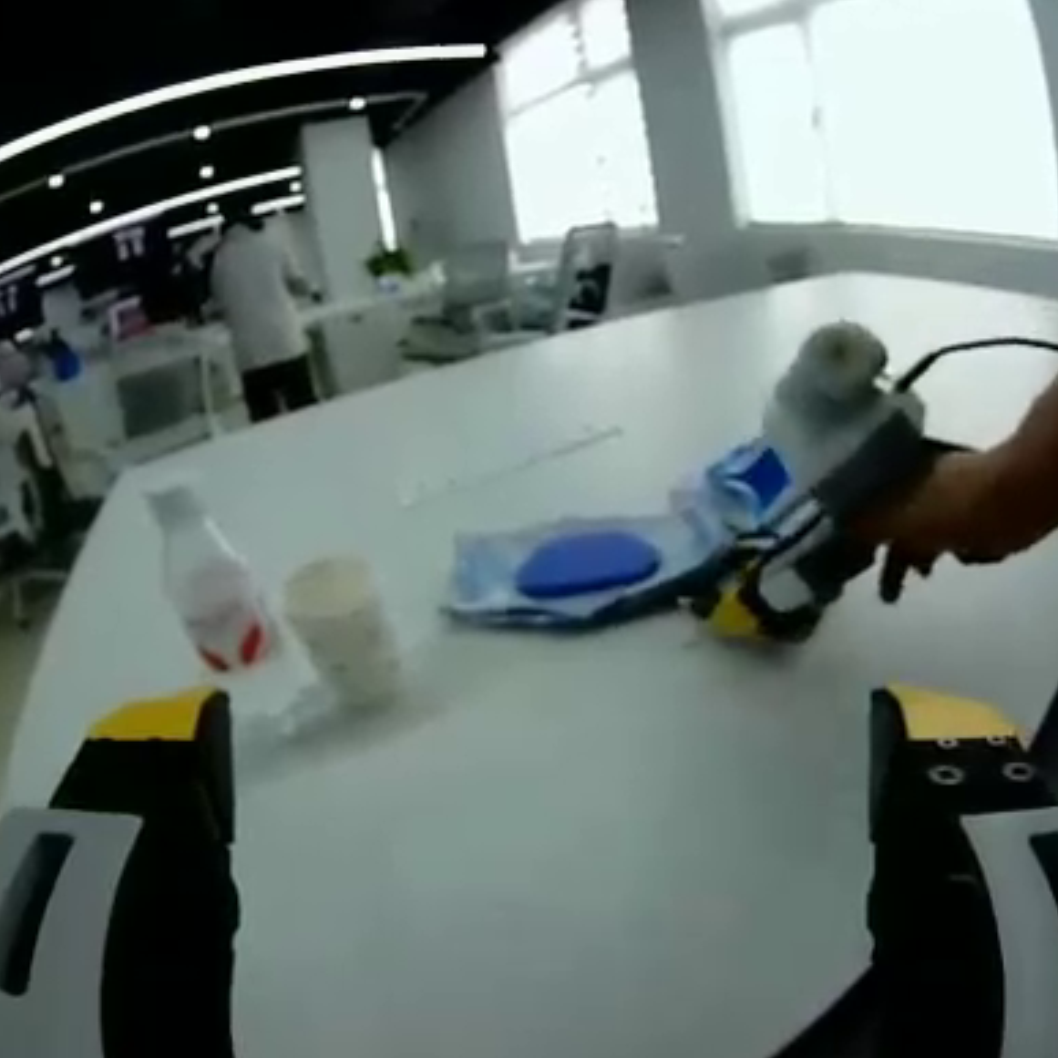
> Suppose someone exchanges the positions of the pad packet located at (578, 572) and the cup; where would the pad packet located at (578, 572) sit relative to the cup in the photo, right or left?
Left
> If the camera had to face the cup squarely, which way would it rotate, left or right?
Left
> If a vertical line is drawn on the image halfway between the bottle located at (214, 583) and the pad packet located at (578, 572), is the pad packet located at (578, 572) to its right or left?
Right
> Of the right or left border of the picture, which does the bottle located at (214, 583) sit nearer to?
Left
> Suppose a life-size photo of the pad packet located at (578, 572) is scaled to the real-world size of the cup. Does it get reduced?
Yes
